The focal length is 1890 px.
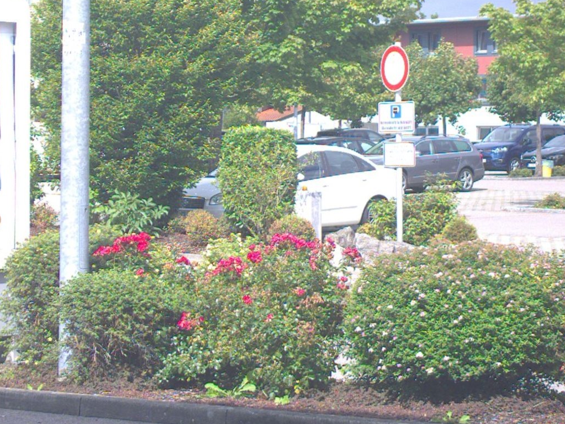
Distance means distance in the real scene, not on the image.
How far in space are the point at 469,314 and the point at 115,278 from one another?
2612mm

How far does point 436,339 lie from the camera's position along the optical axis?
33.7ft

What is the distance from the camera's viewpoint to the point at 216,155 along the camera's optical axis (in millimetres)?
26786

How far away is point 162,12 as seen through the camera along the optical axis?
2616cm

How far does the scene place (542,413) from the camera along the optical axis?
1038cm

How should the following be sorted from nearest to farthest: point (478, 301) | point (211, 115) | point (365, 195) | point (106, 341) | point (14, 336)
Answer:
point (478, 301) < point (106, 341) < point (14, 336) < point (211, 115) < point (365, 195)

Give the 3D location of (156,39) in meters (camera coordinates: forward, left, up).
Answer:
(26.36, 1.76, 2.39)

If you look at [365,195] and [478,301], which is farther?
[365,195]

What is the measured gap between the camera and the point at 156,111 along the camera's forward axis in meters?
26.3

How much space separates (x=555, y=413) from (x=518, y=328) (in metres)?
0.54

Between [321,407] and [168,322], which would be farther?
[168,322]

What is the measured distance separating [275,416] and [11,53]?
452 centimetres

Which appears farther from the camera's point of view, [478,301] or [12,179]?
[12,179]

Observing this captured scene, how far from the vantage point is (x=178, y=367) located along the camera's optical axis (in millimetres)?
11749

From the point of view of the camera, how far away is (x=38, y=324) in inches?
514

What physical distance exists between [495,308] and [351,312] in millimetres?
1084

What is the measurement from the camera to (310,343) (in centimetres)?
1060

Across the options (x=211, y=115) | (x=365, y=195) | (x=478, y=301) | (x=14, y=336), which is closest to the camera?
(x=478, y=301)

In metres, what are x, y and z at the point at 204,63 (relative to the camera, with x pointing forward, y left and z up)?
(26.48, 1.09, 2.06)

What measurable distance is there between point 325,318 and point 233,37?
1656 centimetres

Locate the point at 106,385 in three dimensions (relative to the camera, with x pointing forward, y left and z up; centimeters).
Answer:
(1163, 108, -106)

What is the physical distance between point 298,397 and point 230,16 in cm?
1690

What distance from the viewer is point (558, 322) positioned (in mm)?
10342
